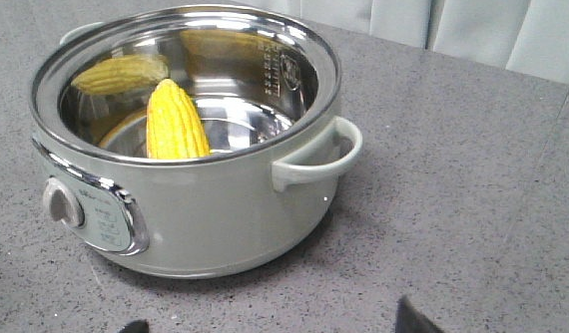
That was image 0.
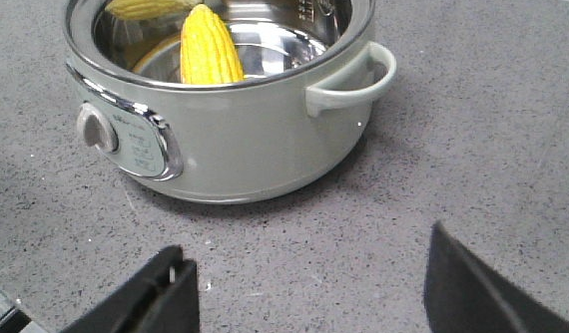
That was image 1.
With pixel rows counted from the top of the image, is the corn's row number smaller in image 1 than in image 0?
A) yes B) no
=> A
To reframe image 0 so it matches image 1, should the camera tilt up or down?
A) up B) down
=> B
